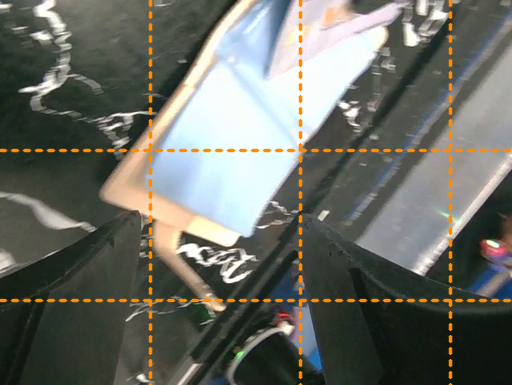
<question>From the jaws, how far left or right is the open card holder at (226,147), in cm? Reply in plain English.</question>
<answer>Should be 0.4cm to the right.</answer>
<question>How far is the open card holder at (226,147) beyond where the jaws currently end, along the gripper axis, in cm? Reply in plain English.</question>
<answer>4.4cm more.</answer>
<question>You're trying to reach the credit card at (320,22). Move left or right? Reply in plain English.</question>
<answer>I'd say right.</answer>
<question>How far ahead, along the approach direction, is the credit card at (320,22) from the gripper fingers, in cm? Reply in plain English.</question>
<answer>Looks like 7.7cm.</answer>
